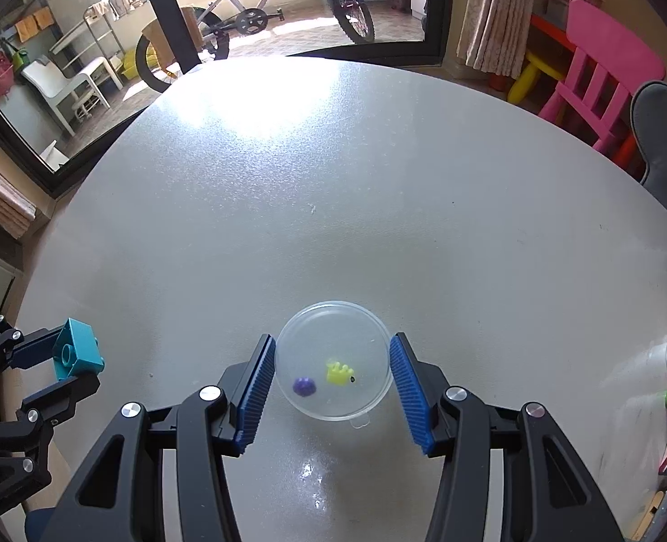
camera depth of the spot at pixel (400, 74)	25.4cm.
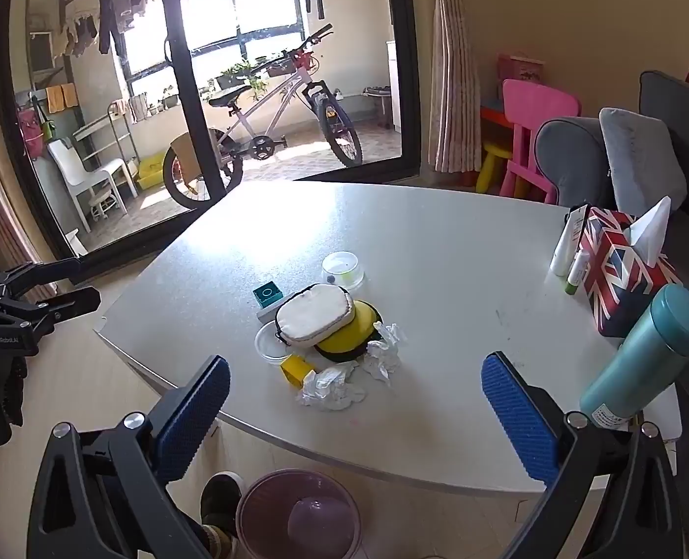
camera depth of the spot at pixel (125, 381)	85.1cm.
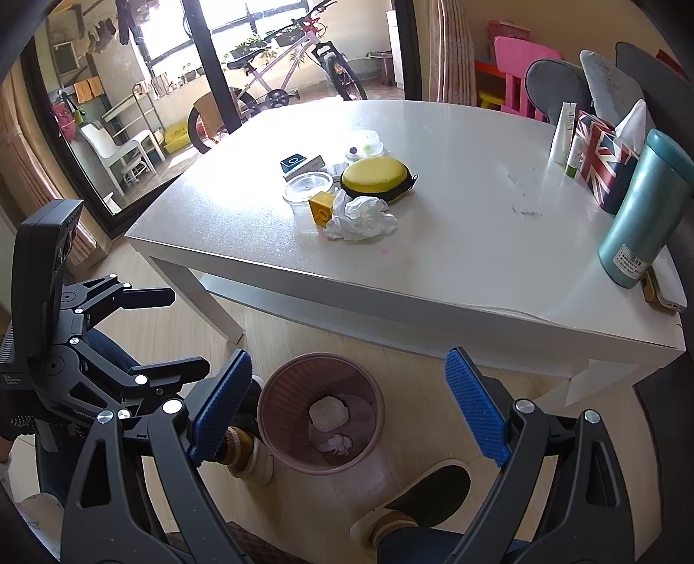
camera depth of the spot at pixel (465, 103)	113.0cm.
